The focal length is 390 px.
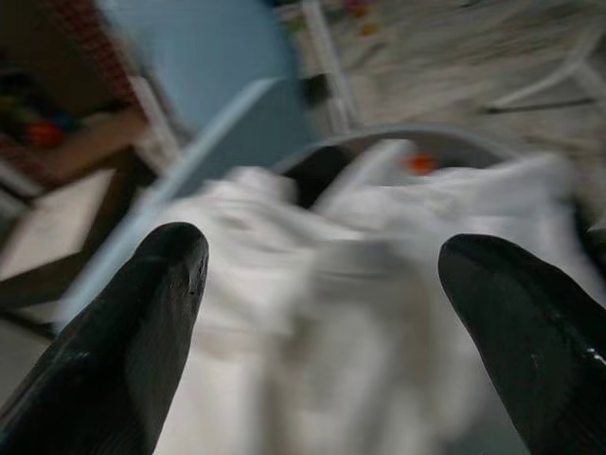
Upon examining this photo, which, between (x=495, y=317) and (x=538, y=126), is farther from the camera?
(x=538, y=126)

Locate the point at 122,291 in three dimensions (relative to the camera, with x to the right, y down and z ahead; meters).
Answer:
(-0.033, 0.011, 0.068)

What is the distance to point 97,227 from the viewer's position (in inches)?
32.63

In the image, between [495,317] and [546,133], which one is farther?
[546,133]

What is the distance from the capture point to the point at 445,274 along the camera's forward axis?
0.103 metres

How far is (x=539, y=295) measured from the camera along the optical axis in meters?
0.069

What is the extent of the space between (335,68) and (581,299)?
0.825 metres

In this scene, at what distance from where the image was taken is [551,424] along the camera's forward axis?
2.58 inches

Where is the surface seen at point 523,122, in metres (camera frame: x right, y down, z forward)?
(0.567, -0.273, 0.997)

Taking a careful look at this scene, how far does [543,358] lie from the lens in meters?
0.066

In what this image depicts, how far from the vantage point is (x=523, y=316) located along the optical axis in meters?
0.072

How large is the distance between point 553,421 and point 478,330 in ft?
0.083

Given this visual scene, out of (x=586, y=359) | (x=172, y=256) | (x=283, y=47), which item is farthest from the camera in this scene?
(x=283, y=47)

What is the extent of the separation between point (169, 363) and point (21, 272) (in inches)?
38.32

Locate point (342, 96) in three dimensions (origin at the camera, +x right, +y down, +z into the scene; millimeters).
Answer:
(78, -281, 823)

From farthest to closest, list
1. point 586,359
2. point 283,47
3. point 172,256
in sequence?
point 283,47 > point 172,256 > point 586,359

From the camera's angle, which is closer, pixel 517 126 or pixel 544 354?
pixel 544 354

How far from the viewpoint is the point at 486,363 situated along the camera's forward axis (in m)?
0.087

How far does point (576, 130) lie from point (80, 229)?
1.172m

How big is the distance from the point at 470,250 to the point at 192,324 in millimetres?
71

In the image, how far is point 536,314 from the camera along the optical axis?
0.068 meters

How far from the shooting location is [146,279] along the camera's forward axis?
0.072 m
